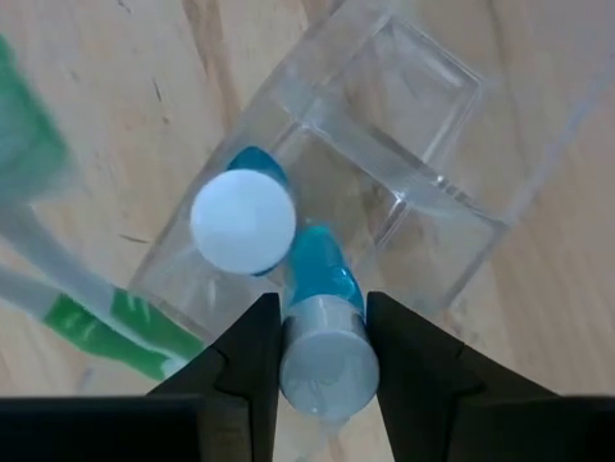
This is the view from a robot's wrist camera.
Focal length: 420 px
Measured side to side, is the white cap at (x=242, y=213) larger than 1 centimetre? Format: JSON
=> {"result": true}
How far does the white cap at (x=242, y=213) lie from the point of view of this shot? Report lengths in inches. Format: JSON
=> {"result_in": 3.8}
